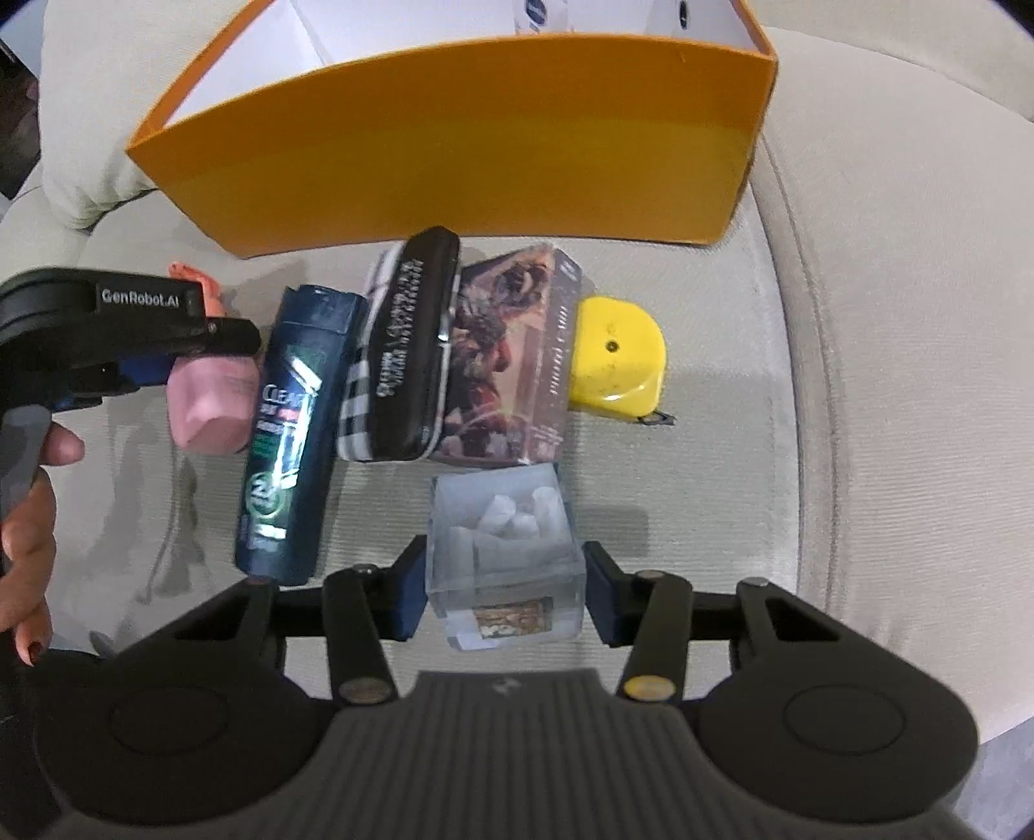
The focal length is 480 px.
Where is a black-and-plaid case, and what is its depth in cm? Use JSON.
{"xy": [404, 356], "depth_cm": 16.8}
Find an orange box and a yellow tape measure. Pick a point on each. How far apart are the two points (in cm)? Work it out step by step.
Orange box: pixel (466, 143), depth ≈ 17.2 cm
Yellow tape measure: pixel (614, 362), depth ≈ 17.9 cm
Gap in the image plane ≈ 10.9 cm
Depth gap = 17.9 - 17.2 = 0.7 cm
Straight-line distance = √(gap in the image plane² + depth gap²) = √(10.9² + 0.7²) = 10.9 cm
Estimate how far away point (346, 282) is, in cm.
23.2
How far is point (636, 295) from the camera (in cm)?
20.3
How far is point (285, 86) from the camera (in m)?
0.14
